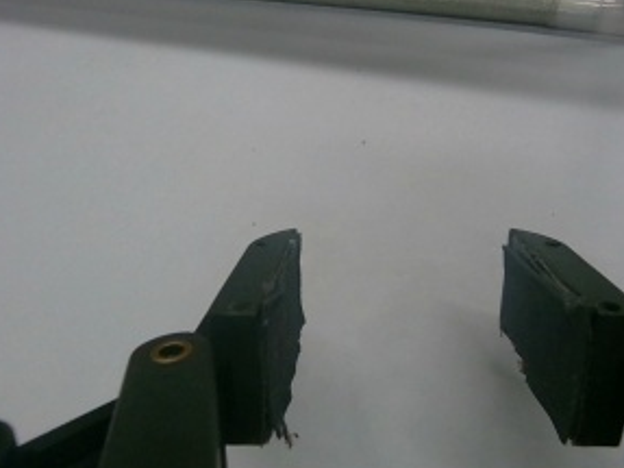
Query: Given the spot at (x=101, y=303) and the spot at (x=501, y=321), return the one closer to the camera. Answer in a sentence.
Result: The spot at (x=501, y=321) is closest.
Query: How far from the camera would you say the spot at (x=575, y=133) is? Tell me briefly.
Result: Approximately 14.7 cm.
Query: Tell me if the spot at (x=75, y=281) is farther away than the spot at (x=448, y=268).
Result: Yes.
